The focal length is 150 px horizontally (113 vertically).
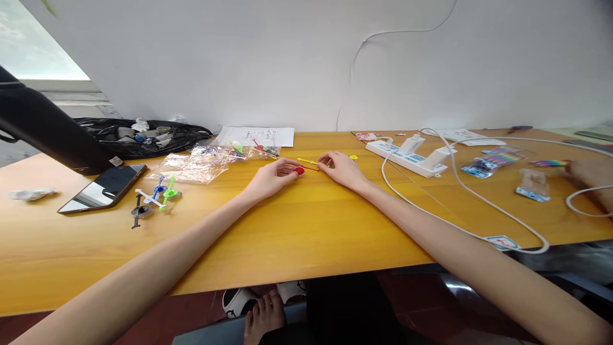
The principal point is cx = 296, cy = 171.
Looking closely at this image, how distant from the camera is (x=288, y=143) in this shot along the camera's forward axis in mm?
512

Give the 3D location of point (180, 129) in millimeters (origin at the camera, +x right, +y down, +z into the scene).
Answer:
(-381, -182, 497)

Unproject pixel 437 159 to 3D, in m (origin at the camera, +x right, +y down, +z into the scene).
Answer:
(0.328, -0.034, 0.351)

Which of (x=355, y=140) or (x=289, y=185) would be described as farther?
(x=355, y=140)

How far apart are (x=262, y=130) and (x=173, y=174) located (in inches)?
13.43

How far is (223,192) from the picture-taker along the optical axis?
0.33m

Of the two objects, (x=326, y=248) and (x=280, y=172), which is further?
(x=280, y=172)

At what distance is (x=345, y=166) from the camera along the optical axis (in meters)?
0.33

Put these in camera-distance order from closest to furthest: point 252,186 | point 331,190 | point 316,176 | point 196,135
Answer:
point 252,186 < point 331,190 < point 316,176 < point 196,135

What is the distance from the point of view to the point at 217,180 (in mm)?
356

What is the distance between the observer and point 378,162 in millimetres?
428

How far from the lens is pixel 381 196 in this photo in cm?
26.9

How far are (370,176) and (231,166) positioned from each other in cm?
36.5

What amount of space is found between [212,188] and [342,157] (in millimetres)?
309

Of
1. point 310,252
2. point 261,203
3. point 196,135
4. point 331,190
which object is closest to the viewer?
point 310,252

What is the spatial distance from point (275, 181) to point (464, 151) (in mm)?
688

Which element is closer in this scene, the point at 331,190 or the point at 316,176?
the point at 331,190

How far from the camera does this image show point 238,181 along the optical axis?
359mm

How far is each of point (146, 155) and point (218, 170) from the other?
0.798 feet

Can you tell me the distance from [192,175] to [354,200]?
37.4 centimetres

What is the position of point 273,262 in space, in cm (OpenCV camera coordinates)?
(-3.0, 16.2, 20.1)

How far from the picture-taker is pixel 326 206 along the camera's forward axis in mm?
294

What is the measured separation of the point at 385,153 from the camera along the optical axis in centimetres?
45.6
